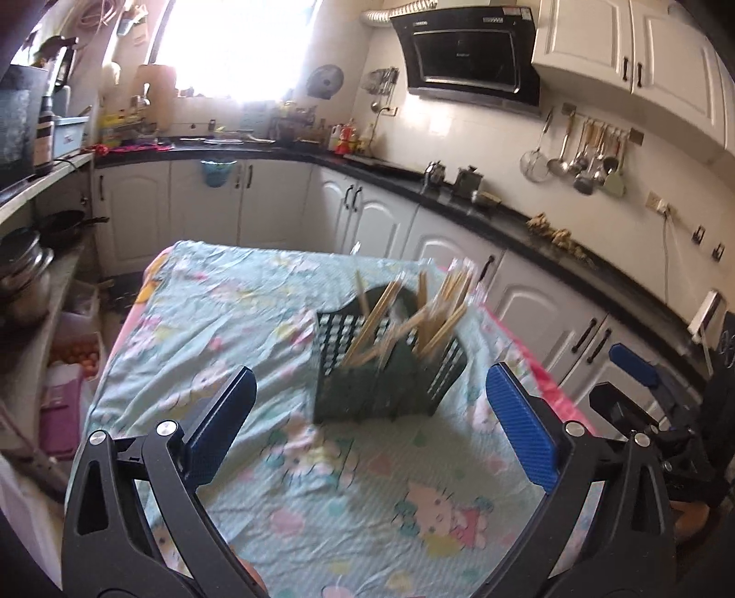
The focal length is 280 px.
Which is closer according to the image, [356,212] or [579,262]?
[579,262]

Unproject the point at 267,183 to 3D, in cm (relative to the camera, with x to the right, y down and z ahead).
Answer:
(-55.8, -61.0, 143.2)

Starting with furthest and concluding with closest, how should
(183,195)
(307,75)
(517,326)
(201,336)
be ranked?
(307,75) → (183,195) → (517,326) → (201,336)

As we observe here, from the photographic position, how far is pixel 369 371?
0.289 meters

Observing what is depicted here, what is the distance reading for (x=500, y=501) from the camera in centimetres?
25.5

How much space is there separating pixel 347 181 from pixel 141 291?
44.65 inches

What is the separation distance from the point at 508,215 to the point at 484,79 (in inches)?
29.43

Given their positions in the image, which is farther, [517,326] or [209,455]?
[517,326]

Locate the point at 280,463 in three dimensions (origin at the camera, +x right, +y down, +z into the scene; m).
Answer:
(-0.094, 0.186, 0.259)

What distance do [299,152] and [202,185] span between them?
0.625 metres

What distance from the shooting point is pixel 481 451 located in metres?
0.325

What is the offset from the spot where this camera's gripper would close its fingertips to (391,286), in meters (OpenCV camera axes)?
(0.026, -0.042, 0.168)

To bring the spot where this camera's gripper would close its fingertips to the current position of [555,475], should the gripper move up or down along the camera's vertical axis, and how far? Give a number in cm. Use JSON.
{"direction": "down", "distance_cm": 1.7}

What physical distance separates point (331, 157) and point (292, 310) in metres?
1.362

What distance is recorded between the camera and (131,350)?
30.7 cm

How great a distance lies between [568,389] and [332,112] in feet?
7.482

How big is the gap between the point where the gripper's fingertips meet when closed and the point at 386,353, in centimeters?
15.3

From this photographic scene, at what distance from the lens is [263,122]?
1.644 metres

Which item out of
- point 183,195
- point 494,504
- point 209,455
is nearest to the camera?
point 209,455

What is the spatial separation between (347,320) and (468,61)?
153.8 cm

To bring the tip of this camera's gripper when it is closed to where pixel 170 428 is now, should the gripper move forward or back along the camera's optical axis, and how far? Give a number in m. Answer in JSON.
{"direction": "back", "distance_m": 0.069}

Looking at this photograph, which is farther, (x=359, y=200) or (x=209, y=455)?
(x=359, y=200)

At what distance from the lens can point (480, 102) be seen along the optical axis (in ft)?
3.924

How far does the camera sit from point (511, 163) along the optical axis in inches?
47.57

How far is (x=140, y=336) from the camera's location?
0.337 m

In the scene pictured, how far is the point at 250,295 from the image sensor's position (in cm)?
50.5

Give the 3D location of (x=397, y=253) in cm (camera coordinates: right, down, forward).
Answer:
(12.9, -16.7, 118.8)
